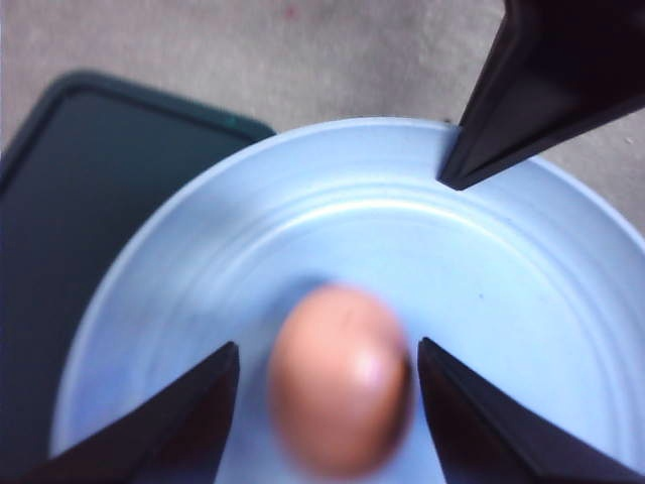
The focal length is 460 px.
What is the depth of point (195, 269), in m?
0.151
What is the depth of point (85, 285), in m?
0.255
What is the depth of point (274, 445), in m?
0.145
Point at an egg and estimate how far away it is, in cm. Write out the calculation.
Pixel: (338, 378)
Endpoints: (268, 382), (410, 382)
Size in pixels = 410 − 268 = 142 px
True size ≈ 3.8 cm
Depth = focal length × true size / size in pixels = 460 × 3.8 / 142 = 12.3 cm
